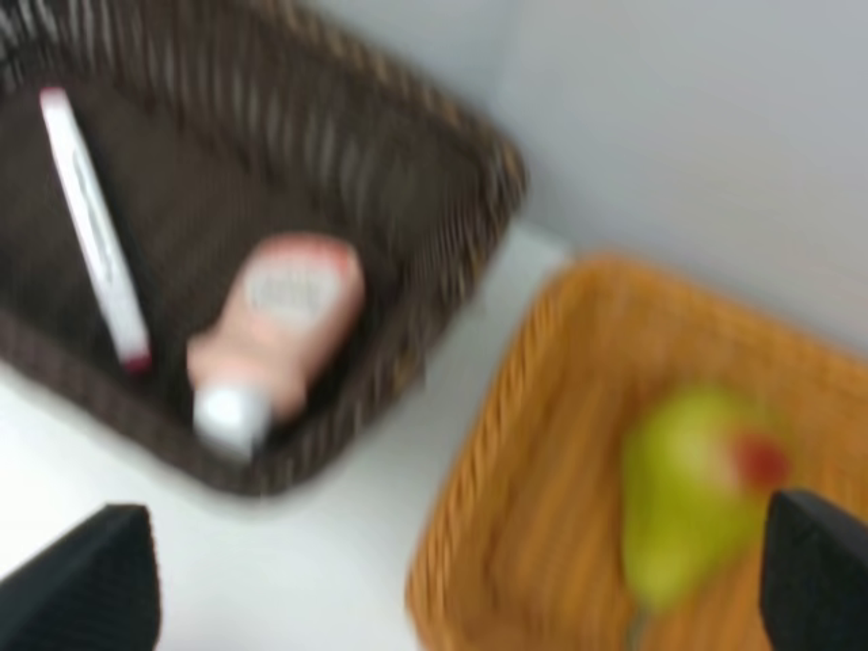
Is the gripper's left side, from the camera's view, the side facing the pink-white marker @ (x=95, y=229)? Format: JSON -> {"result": "yes"}
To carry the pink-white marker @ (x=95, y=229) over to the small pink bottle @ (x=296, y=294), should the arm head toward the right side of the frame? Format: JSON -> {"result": "yes"}
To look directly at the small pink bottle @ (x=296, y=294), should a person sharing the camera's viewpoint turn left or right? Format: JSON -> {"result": "left"}
